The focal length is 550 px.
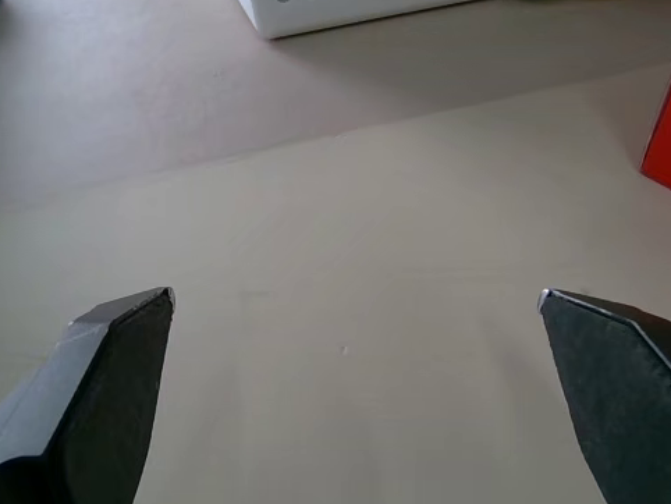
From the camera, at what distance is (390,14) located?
0.308 meters

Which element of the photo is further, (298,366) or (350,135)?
(350,135)

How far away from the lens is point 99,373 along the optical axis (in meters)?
0.067

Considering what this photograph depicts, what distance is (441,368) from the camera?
0.486 feet

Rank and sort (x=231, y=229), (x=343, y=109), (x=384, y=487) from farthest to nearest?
1. (x=343, y=109)
2. (x=231, y=229)
3. (x=384, y=487)

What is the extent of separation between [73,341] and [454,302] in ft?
0.383

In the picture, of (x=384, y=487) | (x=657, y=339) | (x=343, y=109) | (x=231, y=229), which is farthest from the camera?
(x=343, y=109)

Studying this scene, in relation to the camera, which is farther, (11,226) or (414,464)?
(11,226)

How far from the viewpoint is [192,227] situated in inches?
7.72

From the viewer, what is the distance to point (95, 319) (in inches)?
3.08

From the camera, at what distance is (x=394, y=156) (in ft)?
0.729

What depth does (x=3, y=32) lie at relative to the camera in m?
0.347

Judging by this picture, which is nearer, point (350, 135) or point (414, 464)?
point (414, 464)

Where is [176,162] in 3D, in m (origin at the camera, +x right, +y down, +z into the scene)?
(-0.066, -0.037, 0.226)

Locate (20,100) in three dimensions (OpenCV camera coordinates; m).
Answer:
(-0.161, -0.077, 0.275)

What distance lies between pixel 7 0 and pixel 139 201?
28.8cm

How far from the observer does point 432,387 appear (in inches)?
5.67

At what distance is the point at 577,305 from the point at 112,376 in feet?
0.245

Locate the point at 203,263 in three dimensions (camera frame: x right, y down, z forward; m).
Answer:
(-0.044, 0.004, 0.182)

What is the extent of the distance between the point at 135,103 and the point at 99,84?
0.035 metres

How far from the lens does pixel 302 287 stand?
17.2cm

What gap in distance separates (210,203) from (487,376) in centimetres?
11.8

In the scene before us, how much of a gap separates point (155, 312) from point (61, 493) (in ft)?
0.126
